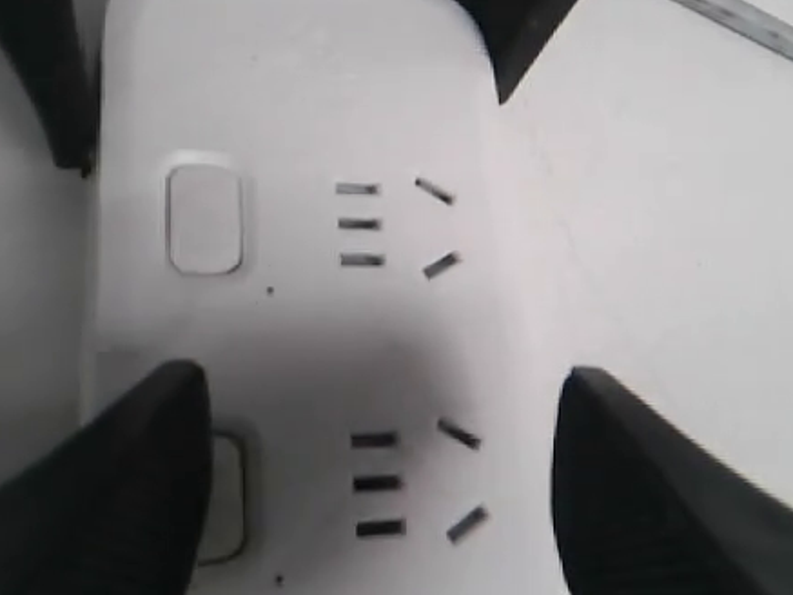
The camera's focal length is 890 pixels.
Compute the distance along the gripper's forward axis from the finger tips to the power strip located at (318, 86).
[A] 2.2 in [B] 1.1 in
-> [A] 2.2 in
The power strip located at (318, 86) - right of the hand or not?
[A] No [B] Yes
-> [A] No
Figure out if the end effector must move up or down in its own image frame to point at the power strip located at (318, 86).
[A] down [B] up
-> [B] up
